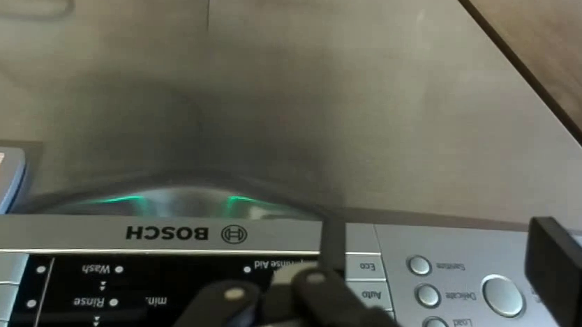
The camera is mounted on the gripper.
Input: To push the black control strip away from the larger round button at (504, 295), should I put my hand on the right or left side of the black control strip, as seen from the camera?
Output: right
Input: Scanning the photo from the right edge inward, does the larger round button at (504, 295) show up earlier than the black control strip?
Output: yes
